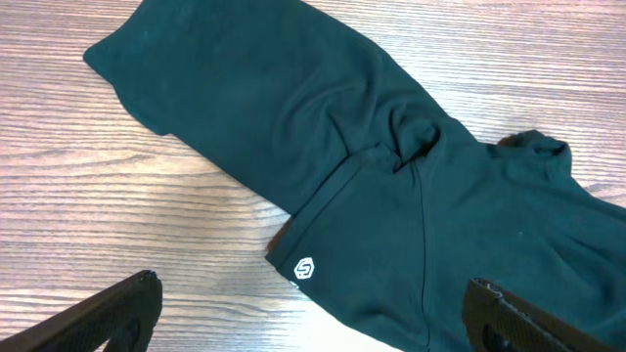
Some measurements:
Tell me if the tool tip is pointed at the cloth seen at x=293, y=108 with no more than 1.5 inches of miss.
1) No 2) Yes
Answer: 2
Tool tip moves 7 inches along its heading. Still short of the cloth seen at x=293, y=108 afterwards?
1) Yes 2) No
Answer: 1
